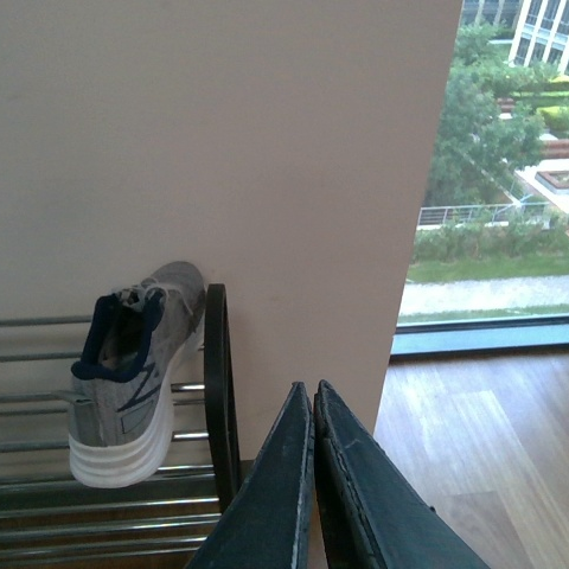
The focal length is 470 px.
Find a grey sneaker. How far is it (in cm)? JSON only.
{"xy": [146, 326], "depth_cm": 41.9}
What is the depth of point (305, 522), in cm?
6.4
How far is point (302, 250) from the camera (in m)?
0.57
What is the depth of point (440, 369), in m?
1.24
